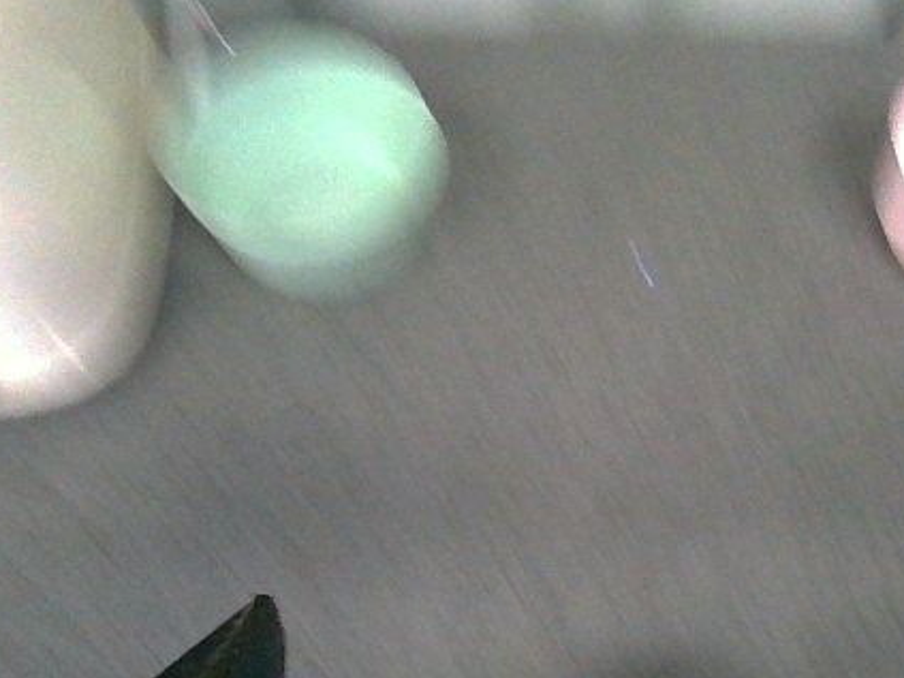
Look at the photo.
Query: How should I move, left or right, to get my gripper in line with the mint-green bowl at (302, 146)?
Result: left
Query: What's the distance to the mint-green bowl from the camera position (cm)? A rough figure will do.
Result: approximately 41 centimeters
